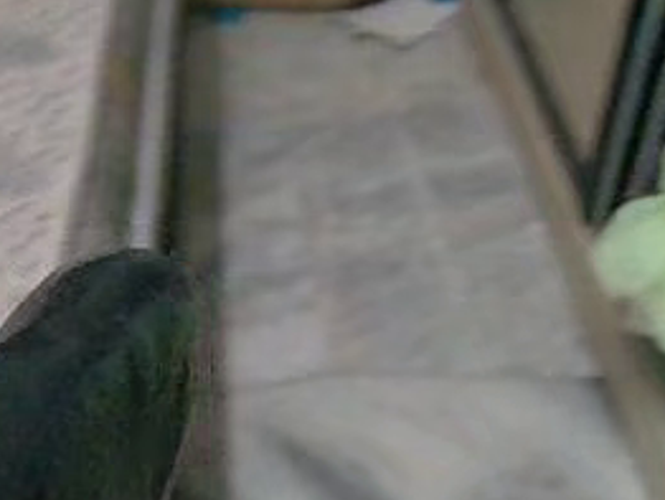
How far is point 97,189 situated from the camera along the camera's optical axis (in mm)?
700

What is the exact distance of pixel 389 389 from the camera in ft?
3.360

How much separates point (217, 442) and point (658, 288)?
0.434 meters

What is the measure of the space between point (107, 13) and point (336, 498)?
455 millimetres

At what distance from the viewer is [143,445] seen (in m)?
0.088

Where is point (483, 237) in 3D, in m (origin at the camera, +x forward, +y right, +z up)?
(1.198, 0.177, 0.014)

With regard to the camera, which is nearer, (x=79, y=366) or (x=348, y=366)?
(x=79, y=366)

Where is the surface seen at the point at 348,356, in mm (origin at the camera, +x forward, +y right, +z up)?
(1053, 18, -108)

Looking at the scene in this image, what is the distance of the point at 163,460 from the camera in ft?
0.317

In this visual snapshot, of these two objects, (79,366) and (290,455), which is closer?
(79,366)

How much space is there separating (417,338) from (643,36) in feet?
1.247

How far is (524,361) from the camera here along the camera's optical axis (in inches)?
41.65

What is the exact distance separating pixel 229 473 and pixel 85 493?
0.897 metres

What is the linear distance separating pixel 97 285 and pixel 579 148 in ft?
3.655

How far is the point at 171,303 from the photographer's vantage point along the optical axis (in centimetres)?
9.7

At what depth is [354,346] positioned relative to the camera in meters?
1.065

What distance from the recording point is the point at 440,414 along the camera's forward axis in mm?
1002

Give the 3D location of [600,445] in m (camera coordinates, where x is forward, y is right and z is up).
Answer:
(0.983, 0.261, -0.191)

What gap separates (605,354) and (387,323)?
0.753ft

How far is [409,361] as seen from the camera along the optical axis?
105.2 cm
